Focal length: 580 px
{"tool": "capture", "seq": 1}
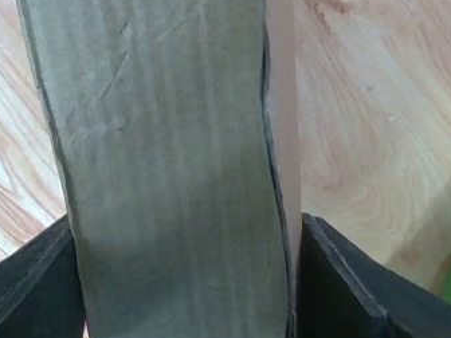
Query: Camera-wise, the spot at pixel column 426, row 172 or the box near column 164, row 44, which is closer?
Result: box near column 164, row 44
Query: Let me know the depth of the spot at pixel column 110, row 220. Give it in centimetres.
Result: 12.1
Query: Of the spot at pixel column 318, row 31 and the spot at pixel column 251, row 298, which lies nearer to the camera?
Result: spot at pixel column 251, row 298
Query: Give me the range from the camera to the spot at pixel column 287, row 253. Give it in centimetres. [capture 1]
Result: 12.5
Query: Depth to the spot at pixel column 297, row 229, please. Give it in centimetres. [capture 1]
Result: 13.2
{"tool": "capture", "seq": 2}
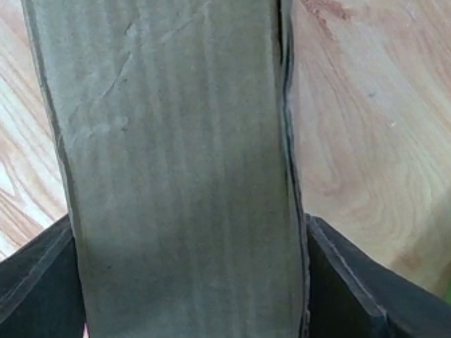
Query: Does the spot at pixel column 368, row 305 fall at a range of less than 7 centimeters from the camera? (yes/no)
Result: no
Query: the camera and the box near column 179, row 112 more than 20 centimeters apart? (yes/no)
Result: no
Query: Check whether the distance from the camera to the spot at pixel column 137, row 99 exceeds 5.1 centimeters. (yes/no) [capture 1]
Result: yes
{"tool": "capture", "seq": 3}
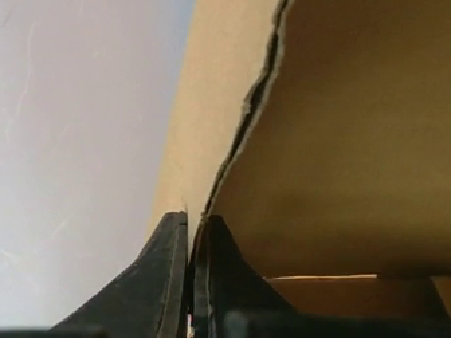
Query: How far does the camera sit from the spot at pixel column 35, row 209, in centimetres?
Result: 59.2
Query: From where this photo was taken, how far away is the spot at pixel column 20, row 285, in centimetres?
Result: 59.9
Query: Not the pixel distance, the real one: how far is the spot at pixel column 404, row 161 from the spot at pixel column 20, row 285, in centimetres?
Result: 48.6
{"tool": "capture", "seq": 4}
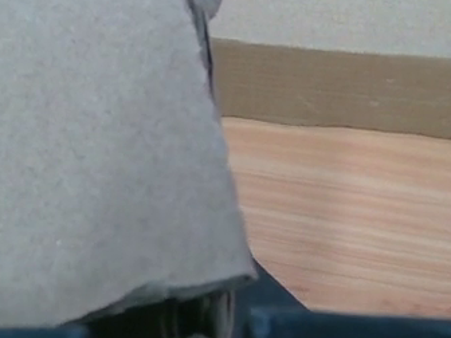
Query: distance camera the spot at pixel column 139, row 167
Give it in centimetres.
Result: 7.7
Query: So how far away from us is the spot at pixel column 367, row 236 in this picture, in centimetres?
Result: 24.2
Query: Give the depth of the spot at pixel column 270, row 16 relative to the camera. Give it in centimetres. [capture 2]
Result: 10.9
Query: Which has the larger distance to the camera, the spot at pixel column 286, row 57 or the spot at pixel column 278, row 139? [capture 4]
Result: spot at pixel column 278, row 139
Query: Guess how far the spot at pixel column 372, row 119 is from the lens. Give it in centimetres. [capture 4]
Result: 25.3
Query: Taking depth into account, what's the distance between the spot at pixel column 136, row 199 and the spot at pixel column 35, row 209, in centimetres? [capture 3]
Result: 10.8
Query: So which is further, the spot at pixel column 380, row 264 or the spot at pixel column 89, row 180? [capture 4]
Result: spot at pixel column 380, row 264
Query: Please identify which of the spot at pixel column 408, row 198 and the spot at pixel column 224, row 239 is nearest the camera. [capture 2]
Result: spot at pixel column 224, row 239
